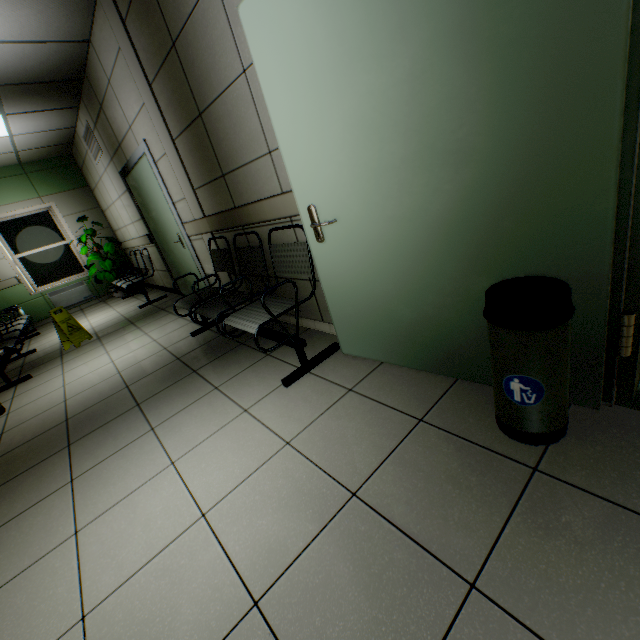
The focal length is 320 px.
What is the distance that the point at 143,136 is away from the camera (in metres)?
3.82

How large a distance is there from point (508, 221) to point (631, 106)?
0.42 metres

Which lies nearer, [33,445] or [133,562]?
[133,562]

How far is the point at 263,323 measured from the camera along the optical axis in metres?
2.10

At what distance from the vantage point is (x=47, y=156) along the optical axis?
700 centimetres

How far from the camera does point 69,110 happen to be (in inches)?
203

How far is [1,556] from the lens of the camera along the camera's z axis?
1595 millimetres

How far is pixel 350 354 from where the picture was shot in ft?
7.51

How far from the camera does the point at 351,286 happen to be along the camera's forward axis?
1.96m

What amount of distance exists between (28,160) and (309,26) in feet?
28.1

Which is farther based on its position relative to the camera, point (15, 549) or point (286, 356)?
point (286, 356)

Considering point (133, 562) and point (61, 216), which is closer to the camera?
point (133, 562)

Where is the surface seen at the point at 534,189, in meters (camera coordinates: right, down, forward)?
(0.75, -0.46, 1.12)

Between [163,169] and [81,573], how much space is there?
153 inches

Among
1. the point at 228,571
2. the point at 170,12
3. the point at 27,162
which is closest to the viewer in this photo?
the point at 228,571

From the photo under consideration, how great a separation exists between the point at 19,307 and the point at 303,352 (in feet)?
25.7

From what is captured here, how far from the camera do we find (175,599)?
1.17 metres

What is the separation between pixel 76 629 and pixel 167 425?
3.69 feet

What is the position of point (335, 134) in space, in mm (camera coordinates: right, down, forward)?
(74, -890, 1536)

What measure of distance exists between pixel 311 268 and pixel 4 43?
407cm

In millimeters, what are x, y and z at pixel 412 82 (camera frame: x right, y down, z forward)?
(351, -902, 1216)

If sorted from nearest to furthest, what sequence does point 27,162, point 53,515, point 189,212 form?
point 53,515 < point 189,212 < point 27,162

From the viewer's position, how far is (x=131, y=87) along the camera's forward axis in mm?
3428
